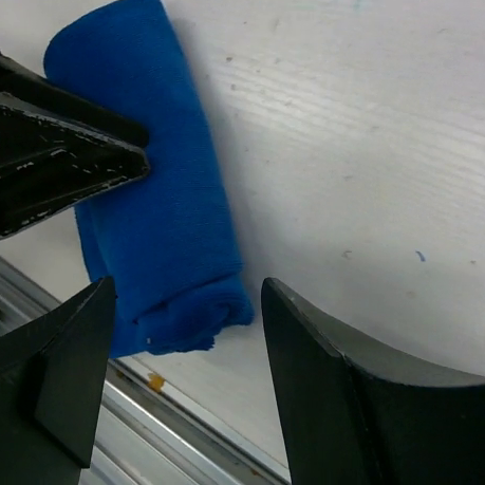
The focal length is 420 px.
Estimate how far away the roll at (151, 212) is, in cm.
21.0
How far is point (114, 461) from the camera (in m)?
0.27
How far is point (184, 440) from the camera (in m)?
0.24
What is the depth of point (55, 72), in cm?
21.9
